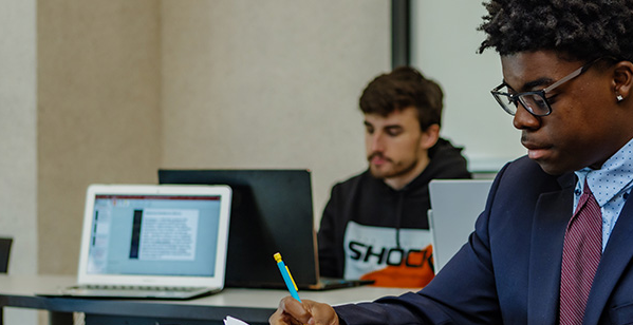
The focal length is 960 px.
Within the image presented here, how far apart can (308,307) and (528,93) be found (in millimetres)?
431

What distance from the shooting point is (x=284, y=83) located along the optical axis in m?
3.97

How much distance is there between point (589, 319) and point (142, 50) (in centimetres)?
316

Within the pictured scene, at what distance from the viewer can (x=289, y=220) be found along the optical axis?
2467 mm

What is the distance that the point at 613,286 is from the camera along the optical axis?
4.15 ft

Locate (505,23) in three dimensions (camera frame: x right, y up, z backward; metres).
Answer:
(0.27, 0.20, -1.36)

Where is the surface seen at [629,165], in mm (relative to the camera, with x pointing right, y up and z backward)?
(448, -3, -1358)

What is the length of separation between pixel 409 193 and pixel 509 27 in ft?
5.43

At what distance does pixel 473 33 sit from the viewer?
11.8 ft

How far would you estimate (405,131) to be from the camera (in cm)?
293

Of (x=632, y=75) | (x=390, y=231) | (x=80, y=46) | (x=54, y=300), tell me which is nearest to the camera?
(x=632, y=75)

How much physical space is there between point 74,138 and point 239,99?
2.34 ft

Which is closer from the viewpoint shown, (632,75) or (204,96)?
(632,75)

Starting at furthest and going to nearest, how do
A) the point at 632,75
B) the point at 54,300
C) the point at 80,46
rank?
the point at 80,46
the point at 54,300
the point at 632,75

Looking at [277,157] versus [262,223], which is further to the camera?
[277,157]

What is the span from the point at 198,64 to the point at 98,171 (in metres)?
0.66

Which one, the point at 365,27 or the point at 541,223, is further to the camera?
the point at 365,27

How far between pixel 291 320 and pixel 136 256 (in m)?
1.30

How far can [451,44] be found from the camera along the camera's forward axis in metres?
3.61

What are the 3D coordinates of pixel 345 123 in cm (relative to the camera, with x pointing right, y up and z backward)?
(11, 15, -385)

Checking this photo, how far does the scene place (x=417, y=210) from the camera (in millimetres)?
2946

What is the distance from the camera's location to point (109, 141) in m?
3.94

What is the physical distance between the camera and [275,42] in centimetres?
400
